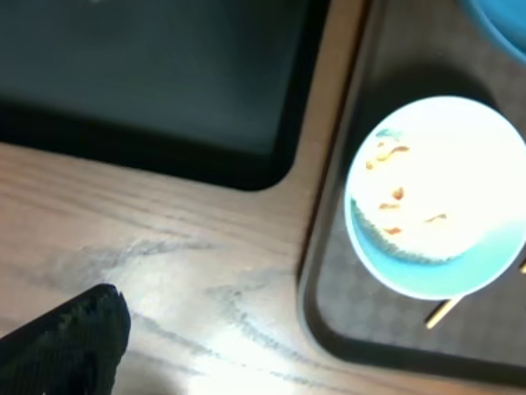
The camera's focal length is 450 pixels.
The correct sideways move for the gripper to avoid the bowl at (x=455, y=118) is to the left.
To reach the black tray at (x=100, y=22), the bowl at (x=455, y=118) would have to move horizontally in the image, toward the left.
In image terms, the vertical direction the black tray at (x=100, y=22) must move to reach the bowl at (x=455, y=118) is down.
